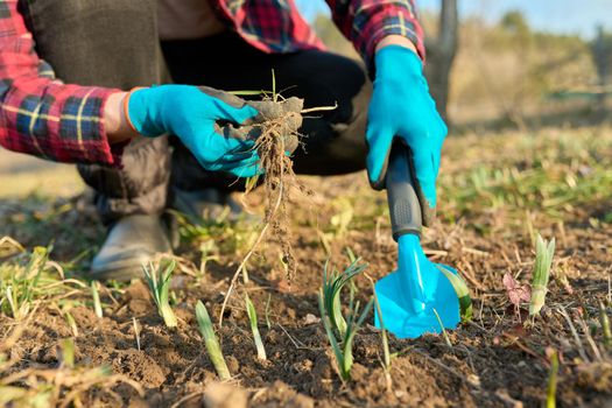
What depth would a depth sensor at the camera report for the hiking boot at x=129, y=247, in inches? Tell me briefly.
Somewhere near 46.9 in.

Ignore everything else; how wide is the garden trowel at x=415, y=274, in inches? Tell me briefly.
Best guess: 3.2 in.

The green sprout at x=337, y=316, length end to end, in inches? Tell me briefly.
Maybe 4.8 in.

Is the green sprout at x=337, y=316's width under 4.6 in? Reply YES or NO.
YES.

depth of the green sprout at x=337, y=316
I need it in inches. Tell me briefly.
Depth: 35.5 in.

